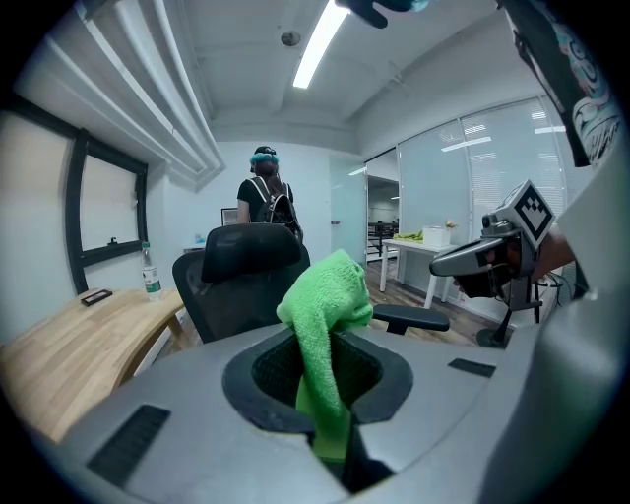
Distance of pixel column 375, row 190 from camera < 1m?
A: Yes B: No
B
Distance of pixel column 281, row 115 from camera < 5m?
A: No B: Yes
B
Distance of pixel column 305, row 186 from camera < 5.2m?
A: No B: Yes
B
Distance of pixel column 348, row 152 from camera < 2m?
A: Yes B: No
B
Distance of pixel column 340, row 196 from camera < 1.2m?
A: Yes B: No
B
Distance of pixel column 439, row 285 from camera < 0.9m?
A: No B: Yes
A
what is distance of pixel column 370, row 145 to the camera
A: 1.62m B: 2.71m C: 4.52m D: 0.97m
B
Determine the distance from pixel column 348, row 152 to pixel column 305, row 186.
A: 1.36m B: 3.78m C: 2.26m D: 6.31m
A
